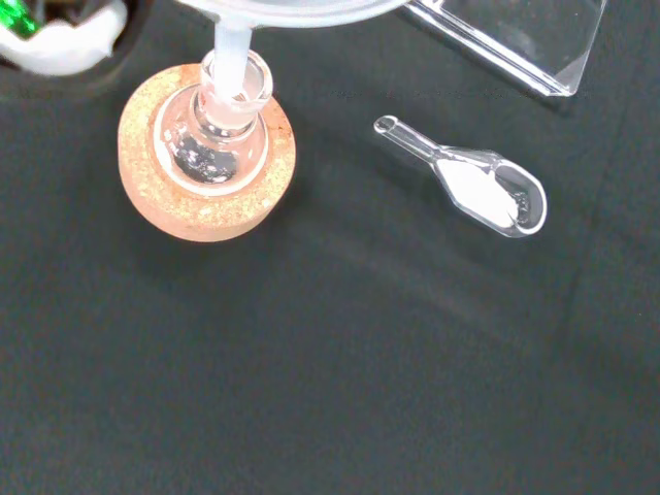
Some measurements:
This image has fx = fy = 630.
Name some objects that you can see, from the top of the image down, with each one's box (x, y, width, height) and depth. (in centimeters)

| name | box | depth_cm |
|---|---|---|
| clear plastic tray | [406, 0, 201, 97] | 40.0 |
| clear glass flask | [154, 52, 118, 144] | 26.9 |
| cork ring stand | [119, 64, 177, 178] | 27.8 |
| clear weighing scoop | [374, 116, 174, 122] | 34.9 |
| white powder | [436, 159, 83, 69] | 34.8 |

